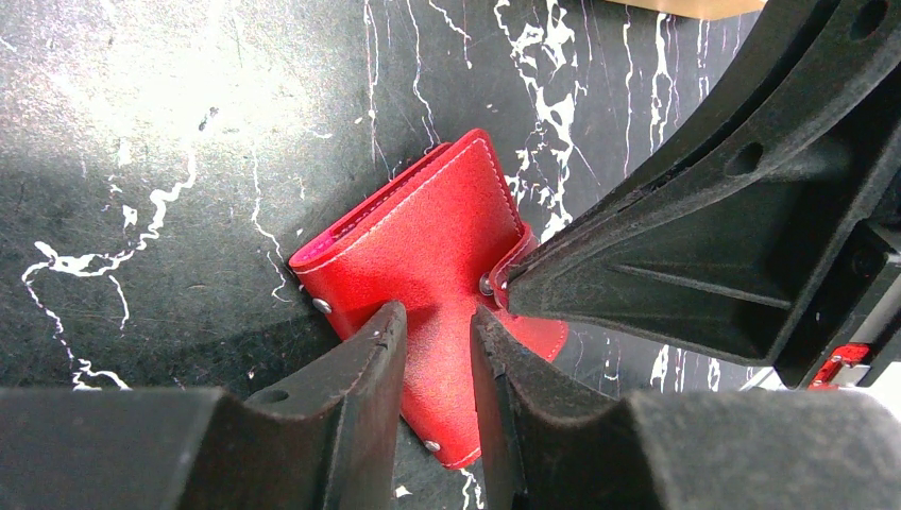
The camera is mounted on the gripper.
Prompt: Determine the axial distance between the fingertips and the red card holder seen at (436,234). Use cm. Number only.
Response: 2.2

